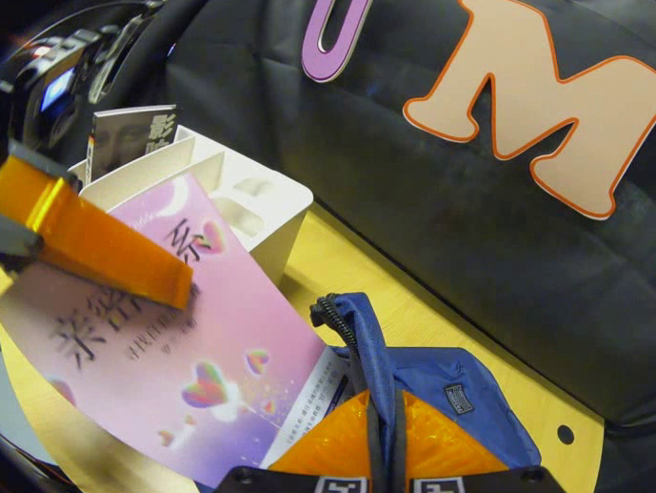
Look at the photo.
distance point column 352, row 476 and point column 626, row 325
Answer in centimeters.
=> 53.0
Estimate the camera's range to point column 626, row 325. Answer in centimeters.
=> 29.7
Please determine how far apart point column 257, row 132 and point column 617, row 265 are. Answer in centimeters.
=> 86.6
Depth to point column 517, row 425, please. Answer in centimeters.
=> 25.8
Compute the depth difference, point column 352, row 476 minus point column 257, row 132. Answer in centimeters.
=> -69.9
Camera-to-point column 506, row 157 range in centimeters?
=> 35.9
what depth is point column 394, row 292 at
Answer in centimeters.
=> 58.2
